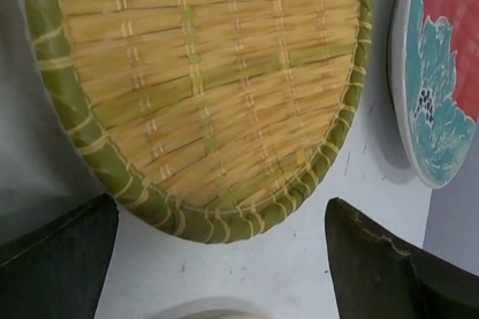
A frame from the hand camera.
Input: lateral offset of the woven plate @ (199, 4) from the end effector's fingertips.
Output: left by 0.7 cm
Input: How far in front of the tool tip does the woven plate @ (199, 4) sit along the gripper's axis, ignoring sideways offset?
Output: 6.0 cm
